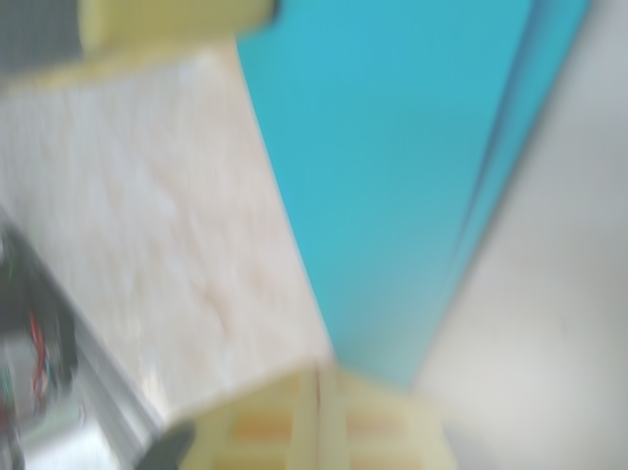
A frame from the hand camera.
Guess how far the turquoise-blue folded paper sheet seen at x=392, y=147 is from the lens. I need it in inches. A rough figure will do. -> about 3 inches
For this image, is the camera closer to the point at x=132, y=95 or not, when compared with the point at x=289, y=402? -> no
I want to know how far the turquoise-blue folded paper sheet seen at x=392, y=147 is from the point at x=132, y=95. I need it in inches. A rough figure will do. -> about 5 inches
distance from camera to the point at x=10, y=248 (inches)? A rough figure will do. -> about 14 inches
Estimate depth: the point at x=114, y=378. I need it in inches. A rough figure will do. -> about 9 inches
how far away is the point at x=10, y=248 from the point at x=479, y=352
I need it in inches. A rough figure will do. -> about 17 inches
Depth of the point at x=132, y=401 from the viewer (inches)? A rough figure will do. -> about 8 inches
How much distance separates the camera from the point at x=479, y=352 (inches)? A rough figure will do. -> about 3 inches
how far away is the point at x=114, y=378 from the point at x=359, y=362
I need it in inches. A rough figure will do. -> about 8 inches
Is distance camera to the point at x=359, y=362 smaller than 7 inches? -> yes
